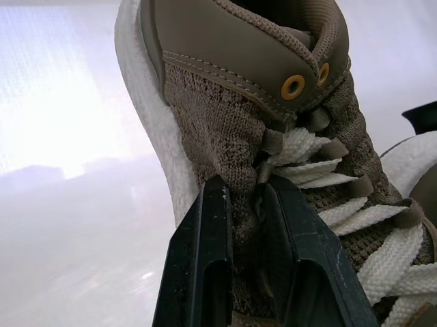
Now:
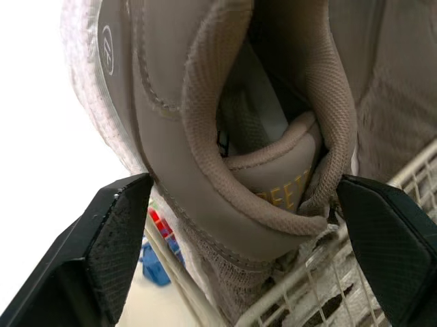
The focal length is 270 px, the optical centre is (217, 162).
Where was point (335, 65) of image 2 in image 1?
moved
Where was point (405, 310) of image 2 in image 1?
on the gripper
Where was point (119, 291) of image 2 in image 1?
on the gripper
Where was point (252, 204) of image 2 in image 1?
moved
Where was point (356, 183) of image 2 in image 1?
on the gripper
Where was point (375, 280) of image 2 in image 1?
on the gripper
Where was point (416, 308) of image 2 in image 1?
on the gripper
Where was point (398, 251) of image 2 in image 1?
on the gripper
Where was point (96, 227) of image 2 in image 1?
on the gripper
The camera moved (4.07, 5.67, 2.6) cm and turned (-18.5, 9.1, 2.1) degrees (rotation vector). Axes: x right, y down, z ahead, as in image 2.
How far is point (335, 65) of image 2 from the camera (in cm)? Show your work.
Same point in image 1: it moved, so can't triangulate
Estimated depth ≈ 8.2 cm
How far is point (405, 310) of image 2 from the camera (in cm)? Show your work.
Same point in image 1: it moves with the camera, so can't triangulate
Estimated depth ≈ 6.5 cm
